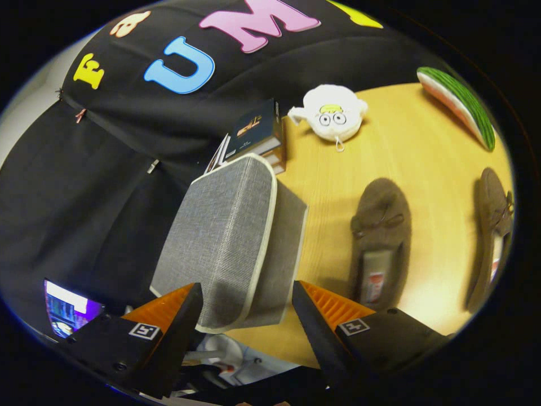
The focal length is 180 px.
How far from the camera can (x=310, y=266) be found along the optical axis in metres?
0.303

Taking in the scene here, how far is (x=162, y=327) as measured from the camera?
0.201ft

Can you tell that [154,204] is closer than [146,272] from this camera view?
No

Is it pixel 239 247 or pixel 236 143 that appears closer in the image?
pixel 239 247

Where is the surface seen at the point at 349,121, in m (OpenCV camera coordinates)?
(0.179, -0.205, 0.344)

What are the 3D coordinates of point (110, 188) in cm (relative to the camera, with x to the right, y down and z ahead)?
(-87.6, -10.6, 74.0)

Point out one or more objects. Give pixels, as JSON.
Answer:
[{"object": "table", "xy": [407, 141]}]

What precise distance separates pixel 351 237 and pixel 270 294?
16.8 cm

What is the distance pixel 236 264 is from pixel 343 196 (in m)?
0.255

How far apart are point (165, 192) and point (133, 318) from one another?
1.111 meters

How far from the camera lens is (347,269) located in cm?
25.7

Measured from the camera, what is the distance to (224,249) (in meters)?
0.178

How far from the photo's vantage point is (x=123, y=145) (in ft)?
2.693

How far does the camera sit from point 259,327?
275 mm

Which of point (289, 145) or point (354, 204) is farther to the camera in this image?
point (289, 145)

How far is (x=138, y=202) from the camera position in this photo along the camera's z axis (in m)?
0.864

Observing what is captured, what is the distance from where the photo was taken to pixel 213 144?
36.66 inches

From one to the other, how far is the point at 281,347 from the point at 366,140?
20.12 inches
